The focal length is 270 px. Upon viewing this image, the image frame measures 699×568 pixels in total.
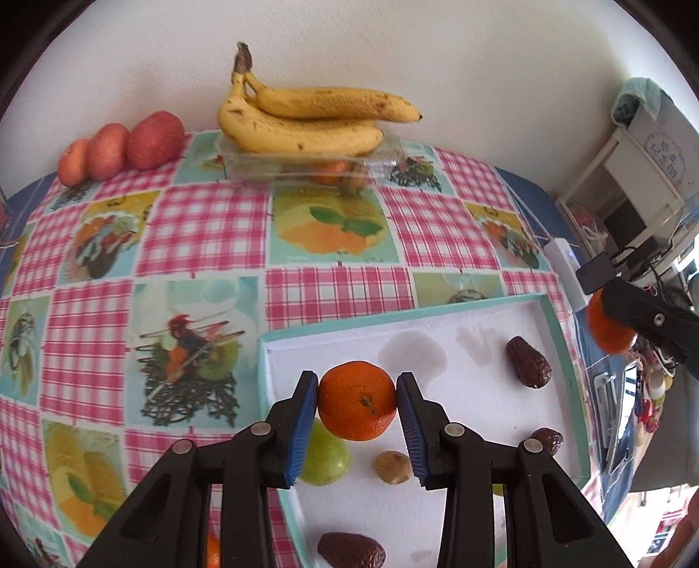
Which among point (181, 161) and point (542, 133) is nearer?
point (181, 161)

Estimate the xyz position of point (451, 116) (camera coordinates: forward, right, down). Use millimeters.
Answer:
(322, 154, -299)

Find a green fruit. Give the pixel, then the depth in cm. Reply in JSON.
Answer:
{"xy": [326, 459], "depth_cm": 13.1}

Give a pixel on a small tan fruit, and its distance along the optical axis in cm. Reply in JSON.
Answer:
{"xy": [392, 466], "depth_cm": 15.0}

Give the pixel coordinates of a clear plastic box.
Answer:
[306, 164]

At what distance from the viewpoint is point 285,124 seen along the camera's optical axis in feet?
0.696

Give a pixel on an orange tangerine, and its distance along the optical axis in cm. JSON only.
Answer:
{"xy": [356, 400], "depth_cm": 10.5}

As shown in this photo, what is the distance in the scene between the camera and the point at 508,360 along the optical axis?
22.6 centimetres

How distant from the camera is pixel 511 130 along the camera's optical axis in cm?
33.9

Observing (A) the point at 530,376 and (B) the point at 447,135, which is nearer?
(A) the point at 530,376

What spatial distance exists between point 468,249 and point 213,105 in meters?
0.379

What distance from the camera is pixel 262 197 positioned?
0.786 feet

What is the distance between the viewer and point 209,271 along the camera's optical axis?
0.192 metres

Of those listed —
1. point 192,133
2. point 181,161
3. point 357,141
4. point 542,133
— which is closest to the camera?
point 357,141

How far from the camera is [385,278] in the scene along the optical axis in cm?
22.5

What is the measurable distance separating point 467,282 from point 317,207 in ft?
0.539

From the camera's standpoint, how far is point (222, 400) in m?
0.161

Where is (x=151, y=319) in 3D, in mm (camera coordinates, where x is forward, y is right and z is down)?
(167, -159, 9)

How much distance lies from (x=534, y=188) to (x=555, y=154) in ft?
0.326

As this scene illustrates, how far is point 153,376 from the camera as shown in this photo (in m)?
0.152

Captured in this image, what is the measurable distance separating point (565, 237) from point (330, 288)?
474mm
